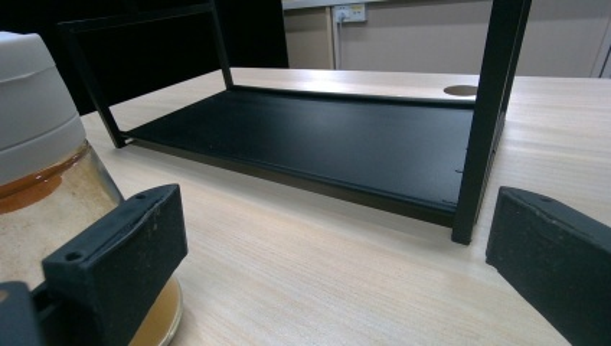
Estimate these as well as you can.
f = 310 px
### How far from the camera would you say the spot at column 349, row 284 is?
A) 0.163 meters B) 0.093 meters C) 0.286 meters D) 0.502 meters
A

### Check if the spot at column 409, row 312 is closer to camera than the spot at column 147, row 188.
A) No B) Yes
B

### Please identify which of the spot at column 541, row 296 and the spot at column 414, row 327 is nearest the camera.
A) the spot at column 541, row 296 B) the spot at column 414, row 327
A

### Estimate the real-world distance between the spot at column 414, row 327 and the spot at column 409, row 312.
0.008 meters

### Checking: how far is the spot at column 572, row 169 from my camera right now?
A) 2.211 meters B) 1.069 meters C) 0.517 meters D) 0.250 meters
D

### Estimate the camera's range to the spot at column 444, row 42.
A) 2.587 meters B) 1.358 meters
B

